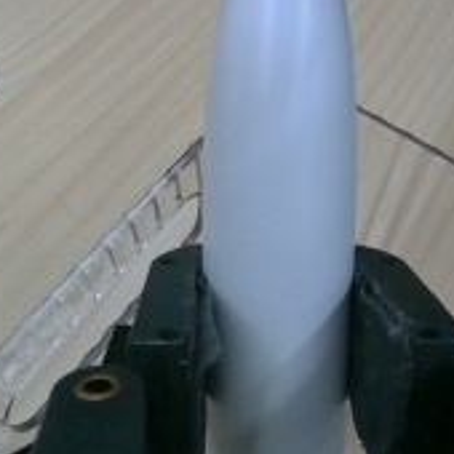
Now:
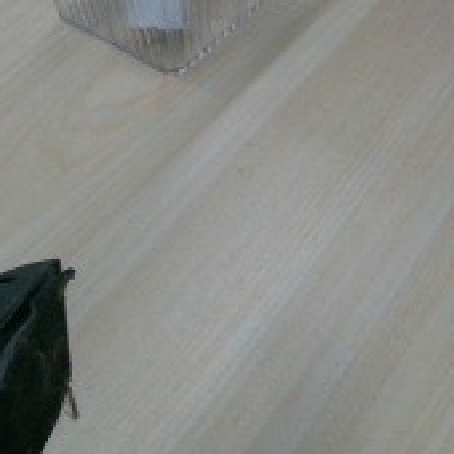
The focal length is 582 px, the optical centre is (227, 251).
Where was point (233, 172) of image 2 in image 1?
out of view
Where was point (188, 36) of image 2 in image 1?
out of view
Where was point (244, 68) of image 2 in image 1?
out of view
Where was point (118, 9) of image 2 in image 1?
out of view
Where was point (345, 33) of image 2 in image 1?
out of view
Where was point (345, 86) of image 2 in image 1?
out of view
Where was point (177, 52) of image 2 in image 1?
out of view
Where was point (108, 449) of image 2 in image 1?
out of view
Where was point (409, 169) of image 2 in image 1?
out of view
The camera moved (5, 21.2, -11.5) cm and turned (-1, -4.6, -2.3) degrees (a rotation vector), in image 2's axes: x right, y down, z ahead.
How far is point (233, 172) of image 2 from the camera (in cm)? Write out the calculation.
Same point in image 1: out of view, so can't triangulate
Depth by eye ≈ 22.7 cm
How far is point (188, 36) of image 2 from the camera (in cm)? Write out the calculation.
Same point in image 1: out of view, so can't triangulate
Depth by eye ≈ 24.7 cm
